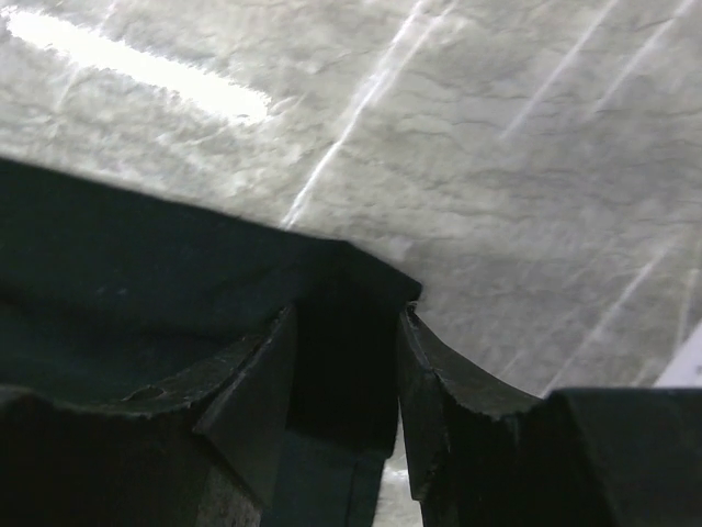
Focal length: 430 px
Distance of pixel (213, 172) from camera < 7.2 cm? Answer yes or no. No.
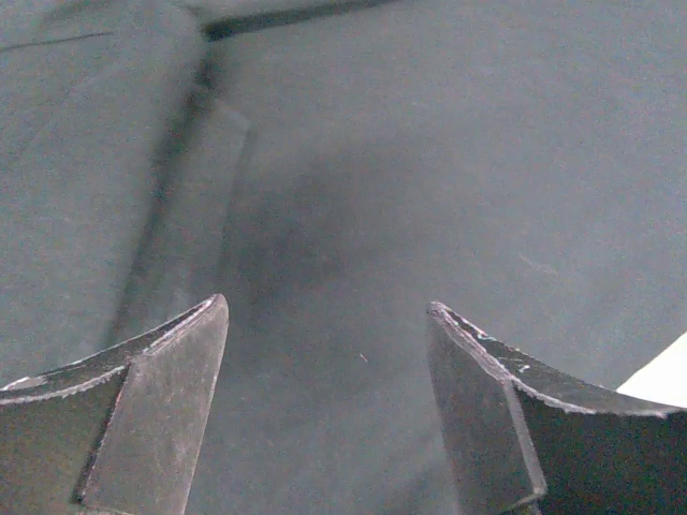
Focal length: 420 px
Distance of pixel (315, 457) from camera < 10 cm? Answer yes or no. No.
